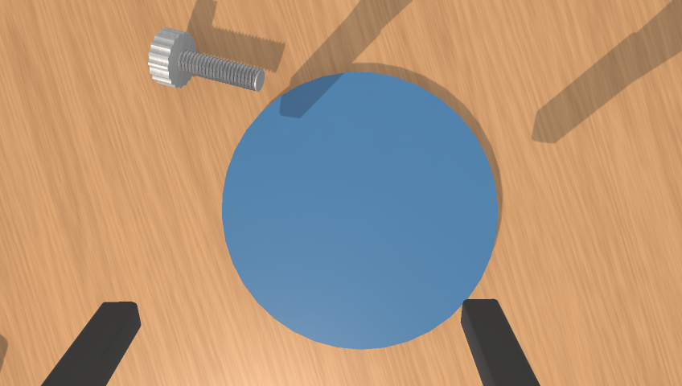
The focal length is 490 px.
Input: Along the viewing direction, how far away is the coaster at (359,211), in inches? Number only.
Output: 6.6
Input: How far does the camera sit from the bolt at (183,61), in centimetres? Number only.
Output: 16.5
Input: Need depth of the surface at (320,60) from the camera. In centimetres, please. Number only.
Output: 17.1
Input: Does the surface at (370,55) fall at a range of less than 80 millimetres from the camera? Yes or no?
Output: No
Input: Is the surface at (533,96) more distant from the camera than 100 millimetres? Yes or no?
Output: Yes
